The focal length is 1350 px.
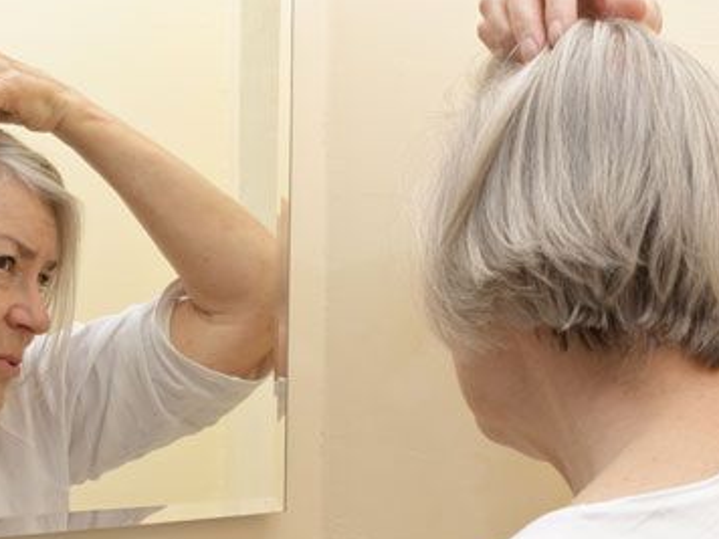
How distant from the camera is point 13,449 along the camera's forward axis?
1178 millimetres

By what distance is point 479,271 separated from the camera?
879 millimetres

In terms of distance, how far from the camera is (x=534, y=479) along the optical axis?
1.48m

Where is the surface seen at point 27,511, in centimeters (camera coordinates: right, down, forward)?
(-30, 22, 119)

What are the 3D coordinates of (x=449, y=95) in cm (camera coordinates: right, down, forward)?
(10, -19, 146)

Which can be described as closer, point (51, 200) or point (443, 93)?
point (51, 200)

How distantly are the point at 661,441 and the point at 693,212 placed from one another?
0.47 feet

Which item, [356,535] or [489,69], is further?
[356,535]

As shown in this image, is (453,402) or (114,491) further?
(453,402)

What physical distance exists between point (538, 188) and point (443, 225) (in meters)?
0.09

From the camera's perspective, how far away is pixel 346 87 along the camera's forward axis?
4.96 feet

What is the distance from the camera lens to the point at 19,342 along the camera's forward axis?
1.17m

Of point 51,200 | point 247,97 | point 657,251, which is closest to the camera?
point 657,251

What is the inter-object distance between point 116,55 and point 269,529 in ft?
1.72

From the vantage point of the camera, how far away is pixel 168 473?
1303 millimetres

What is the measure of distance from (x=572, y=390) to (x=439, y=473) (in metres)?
0.61

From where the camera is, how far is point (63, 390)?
1216 millimetres

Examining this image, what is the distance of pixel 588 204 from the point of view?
846 mm

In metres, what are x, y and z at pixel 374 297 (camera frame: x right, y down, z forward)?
(0.02, 0.03, 1.49)

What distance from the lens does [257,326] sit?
54.9 inches

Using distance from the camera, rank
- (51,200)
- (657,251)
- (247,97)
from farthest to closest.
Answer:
(247,97) → (51,200) → (657,251)

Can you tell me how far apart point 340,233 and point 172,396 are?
0.30 m

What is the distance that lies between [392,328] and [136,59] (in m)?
0.42
